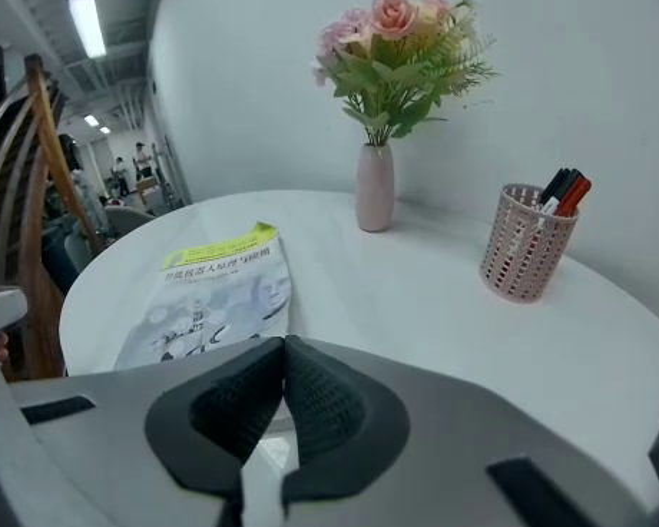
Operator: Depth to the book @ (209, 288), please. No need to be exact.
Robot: Around 23cm.
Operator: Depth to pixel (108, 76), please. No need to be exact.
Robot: Around 154cm.
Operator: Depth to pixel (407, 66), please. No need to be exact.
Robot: Around 16cm.
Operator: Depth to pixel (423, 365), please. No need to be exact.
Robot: Around 17cm.
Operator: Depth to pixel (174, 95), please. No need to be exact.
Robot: Around 118cm.
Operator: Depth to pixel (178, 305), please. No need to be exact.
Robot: Around 21cm.
